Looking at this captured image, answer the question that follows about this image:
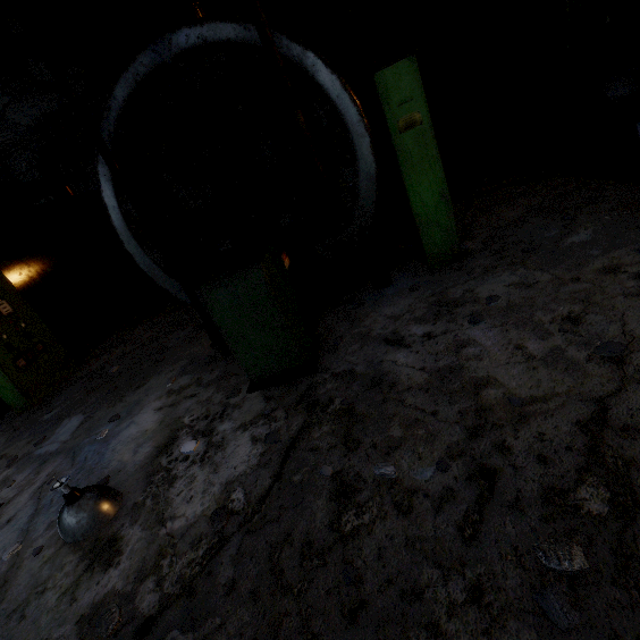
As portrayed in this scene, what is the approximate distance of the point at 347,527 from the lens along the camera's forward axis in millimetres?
2319

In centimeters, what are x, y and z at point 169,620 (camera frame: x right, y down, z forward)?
(-94, 186, 223)

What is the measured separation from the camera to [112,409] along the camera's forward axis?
5184mm

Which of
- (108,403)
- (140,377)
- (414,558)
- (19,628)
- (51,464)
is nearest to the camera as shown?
(414,558)

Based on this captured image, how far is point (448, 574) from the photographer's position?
6.24ft

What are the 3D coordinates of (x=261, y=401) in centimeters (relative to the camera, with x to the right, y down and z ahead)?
(-64, 87, 389)

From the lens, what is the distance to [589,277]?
11.6ft

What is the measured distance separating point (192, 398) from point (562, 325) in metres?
4.01

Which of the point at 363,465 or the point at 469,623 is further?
the point at 363,465

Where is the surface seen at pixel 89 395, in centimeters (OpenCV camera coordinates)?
(-393, 128, 602)

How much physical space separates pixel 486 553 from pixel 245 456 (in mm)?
2012

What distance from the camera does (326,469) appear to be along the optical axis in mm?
2750

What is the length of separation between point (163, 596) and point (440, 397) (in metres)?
2.40

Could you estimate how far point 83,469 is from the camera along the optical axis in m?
4.10

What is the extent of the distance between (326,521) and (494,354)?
75.4 inches

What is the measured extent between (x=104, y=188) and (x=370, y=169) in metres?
3.44

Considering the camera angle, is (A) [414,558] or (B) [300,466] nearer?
(A) [414,558]

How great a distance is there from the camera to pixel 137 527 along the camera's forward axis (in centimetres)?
300

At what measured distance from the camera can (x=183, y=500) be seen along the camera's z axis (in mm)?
3062

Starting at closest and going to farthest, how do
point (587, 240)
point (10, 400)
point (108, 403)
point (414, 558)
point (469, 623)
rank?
point (469, 623)
point (414, 558)
point (587, 240)
point (108, 403)
point (10, 400)

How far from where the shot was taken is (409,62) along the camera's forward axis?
391 centimetres

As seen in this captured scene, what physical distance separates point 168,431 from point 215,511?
1595mm
